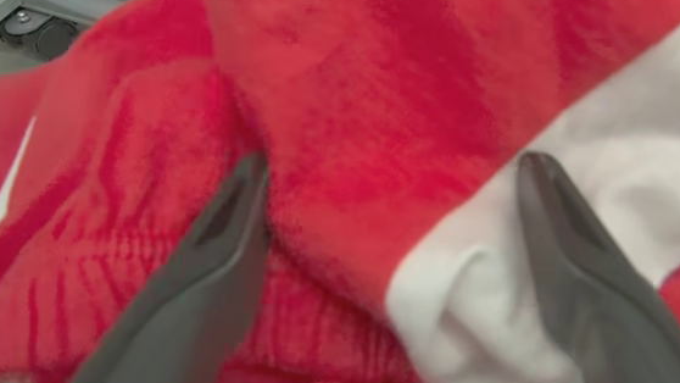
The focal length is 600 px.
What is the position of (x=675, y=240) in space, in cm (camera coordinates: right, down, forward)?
(5.2, 0.8, 9.0)

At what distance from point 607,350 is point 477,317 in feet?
0.070

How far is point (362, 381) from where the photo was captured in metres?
0.104

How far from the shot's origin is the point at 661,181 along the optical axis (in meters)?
0.087

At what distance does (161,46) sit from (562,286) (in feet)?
0.310

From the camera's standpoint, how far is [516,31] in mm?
93

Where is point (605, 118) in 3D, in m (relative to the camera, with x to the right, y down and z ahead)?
(0.043, -0.012, 0.092)

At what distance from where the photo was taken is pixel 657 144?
8.8 centimetres

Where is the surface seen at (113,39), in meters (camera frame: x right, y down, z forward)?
(-0.050, -0.034, 0.133)

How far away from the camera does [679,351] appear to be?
6.6 centimetres

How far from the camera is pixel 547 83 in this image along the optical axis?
94 mm

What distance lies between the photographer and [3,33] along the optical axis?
750 mm

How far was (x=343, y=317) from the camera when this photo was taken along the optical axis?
0.334ft

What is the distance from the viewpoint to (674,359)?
65 millimetres
